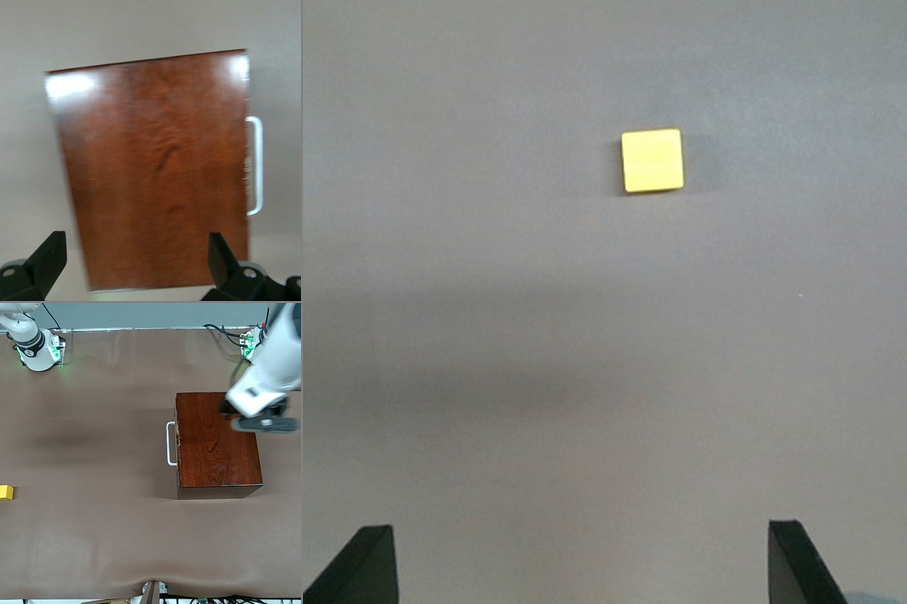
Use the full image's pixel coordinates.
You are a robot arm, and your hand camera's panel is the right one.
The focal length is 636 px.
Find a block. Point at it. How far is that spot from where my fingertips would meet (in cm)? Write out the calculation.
Where the fingertips would meet: pixel (582, 534), depth ≈ 16.4 cm
Block: pixel (650, 161), depth ≈ 54.3 cm
Ahead = object depth - fingertip depth = 54.3 - 16.4 = 37.9 cm
Right of the fingertips ≈ 3.3 cm
Down from the fingertips ≈ -18.2 cm
Straight-line distance = √(ahead² + right² + down²) = √(37.9² + 3.3² + (-18.2)²) = 42.2 cm
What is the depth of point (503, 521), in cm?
64.9
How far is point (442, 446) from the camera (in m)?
0.64
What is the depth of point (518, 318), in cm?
61.2
